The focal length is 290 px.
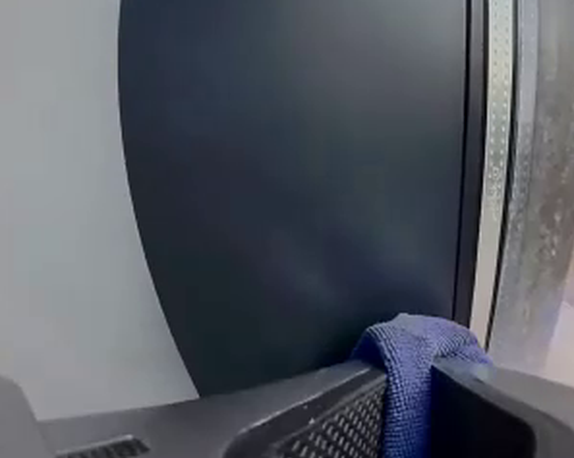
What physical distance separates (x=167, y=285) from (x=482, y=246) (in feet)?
0.400

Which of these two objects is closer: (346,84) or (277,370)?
(346,84)

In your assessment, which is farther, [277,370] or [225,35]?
[277,370]

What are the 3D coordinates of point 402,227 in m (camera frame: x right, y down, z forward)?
(0.041, 0.000, 0.099)

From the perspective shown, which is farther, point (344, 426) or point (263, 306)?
point (263, 306)

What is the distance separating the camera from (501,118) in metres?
0.082

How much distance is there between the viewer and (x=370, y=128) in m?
0.087

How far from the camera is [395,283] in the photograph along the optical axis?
107 mm

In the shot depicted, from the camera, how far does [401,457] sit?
0.277 ft

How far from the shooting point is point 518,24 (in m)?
0.069

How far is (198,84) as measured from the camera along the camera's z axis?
0.279ft

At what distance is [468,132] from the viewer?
85 millimetres

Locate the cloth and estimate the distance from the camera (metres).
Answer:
(406, 397), 0.084 metres

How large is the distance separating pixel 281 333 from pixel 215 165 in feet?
0.216

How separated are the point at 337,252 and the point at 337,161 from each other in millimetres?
32

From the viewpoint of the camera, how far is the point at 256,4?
76 mm

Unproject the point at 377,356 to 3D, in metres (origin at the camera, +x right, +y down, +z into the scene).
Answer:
(0.028, 0.044, 0.093)

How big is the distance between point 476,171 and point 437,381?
0.256ft
